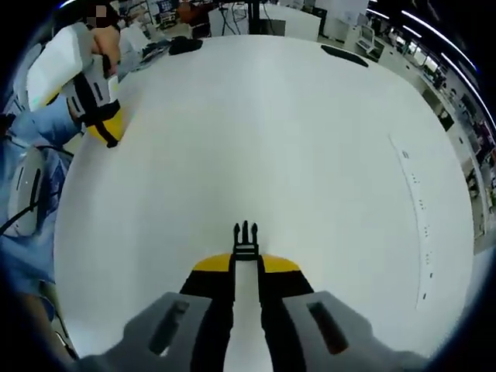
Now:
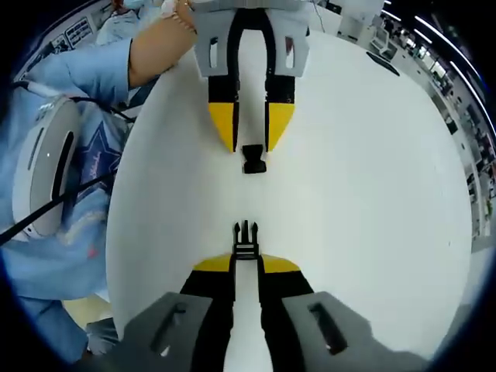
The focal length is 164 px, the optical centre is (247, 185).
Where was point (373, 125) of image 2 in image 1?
[249, 143]
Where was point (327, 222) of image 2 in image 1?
[134, 268]
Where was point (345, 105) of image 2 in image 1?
[209, 126]
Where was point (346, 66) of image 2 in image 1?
[262, 67]
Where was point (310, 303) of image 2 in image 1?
on the gripper
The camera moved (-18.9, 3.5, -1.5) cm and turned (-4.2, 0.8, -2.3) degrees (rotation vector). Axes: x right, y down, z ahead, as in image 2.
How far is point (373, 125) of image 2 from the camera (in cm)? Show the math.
Match in image 1: (249, 143)
Lens distortion: too large to triangulate
Depth by eye ≈ 18.0 cm
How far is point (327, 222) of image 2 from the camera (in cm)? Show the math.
Match in image 1: (134, 268)
Lens distortion: too large to triangulate
Depth by eye ≈ 13.5 cm
